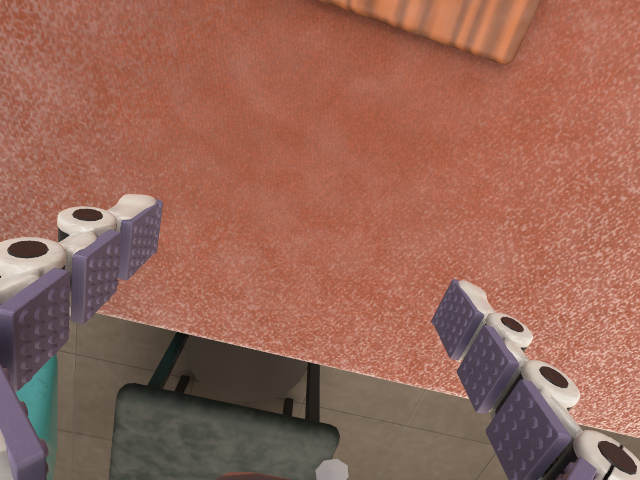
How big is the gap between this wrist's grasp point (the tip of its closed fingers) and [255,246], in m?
0.263

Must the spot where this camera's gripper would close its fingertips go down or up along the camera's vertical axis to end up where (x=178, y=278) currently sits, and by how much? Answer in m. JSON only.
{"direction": "down", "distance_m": 0.034}

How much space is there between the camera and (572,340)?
456mm

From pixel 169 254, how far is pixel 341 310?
0.205m

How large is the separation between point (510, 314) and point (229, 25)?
425mm

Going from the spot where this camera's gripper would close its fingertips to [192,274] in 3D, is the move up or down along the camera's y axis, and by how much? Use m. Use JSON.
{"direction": "down", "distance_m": 0.029}

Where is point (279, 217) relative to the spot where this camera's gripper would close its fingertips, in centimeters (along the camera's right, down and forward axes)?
(-3.7, -3.4, 24.0)

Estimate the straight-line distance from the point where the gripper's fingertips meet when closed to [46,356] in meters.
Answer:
0.087

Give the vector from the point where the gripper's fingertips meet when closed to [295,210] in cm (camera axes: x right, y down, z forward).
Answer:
(-2.0, -4.1, 23.7)

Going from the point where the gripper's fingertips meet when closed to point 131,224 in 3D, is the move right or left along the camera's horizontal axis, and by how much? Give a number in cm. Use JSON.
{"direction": "left", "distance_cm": 5.4}

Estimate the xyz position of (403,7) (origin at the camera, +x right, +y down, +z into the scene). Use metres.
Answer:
(0.067, -0.187, 0.299)

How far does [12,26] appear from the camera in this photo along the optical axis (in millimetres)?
318

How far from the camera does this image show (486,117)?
0.347m

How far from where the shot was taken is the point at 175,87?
13.29 inches

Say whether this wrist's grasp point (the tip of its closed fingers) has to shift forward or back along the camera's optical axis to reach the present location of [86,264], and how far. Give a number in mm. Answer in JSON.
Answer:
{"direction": "back", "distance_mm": 54}

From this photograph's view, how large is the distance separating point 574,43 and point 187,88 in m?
0.343

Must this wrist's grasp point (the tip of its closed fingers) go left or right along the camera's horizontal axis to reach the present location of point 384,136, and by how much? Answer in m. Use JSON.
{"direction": "right", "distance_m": 0.067}

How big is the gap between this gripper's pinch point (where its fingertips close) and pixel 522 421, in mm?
87

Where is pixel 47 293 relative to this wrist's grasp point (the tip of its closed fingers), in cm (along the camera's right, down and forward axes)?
(-5.5, 0.2, -6.7)

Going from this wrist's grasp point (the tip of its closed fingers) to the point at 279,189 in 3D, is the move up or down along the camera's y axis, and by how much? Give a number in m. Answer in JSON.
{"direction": "up", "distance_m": 0.061}
